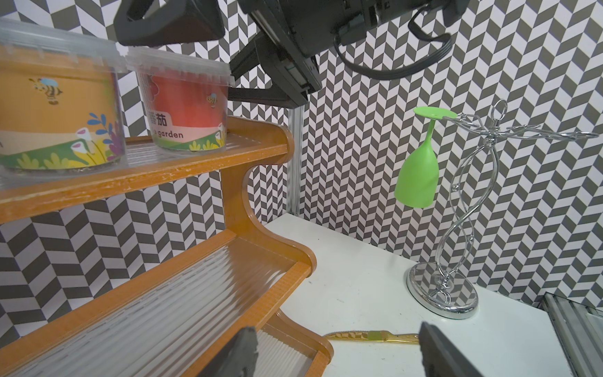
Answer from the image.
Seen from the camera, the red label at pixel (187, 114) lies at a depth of 7 inches.
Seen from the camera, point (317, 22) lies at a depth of 6 inches.
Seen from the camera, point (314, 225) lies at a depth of 28 inches.
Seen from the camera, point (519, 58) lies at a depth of 16 inches.
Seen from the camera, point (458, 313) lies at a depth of 16 inches.
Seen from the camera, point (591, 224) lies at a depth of 16 inches.
